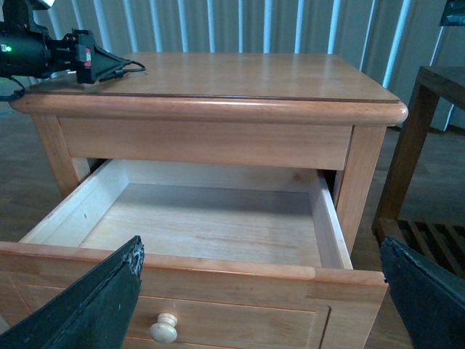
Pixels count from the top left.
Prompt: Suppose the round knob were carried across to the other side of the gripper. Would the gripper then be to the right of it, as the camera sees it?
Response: No

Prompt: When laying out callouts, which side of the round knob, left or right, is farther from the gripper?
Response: Left

